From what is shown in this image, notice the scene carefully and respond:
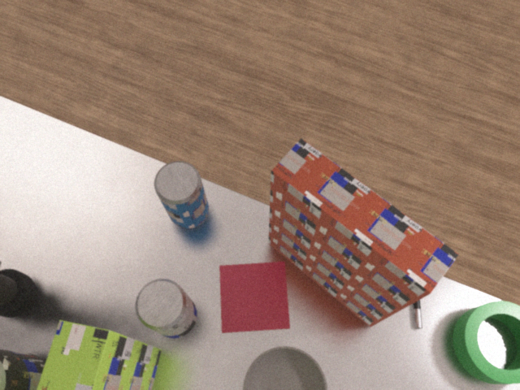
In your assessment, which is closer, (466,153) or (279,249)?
(279,249)

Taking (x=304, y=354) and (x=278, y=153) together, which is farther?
(x=278, y=153)

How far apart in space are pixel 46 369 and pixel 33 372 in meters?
0.229

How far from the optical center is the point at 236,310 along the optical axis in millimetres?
760

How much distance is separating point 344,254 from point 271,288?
0.736 ft

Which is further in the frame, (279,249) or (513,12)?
(513,12)

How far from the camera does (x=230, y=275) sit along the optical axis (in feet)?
2.555

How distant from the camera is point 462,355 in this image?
2.347ft

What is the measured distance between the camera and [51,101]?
1.775 meters

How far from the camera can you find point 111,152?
0.858 m

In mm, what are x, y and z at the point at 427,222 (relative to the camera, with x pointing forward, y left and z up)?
(1609, -536, -87)

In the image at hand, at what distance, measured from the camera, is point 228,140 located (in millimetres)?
1717

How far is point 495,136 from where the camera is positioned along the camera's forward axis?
67.58 inches

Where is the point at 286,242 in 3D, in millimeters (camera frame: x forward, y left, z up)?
(714, -37, -67)

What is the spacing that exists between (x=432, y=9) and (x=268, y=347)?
1.624m

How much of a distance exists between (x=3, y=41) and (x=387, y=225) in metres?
1.839

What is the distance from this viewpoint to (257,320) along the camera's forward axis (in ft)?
2.476
